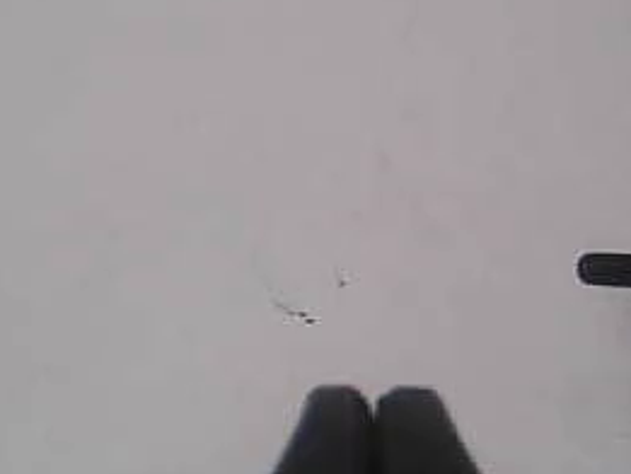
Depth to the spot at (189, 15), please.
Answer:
Estimated at 45.8 centimeters.
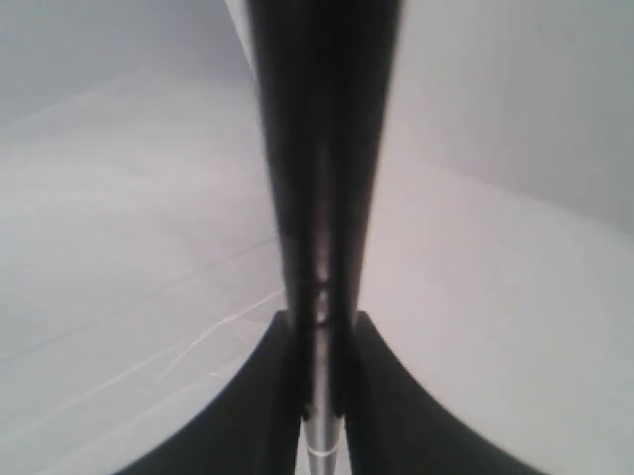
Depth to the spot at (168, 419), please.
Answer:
Estimated at 43.2 centimeters.
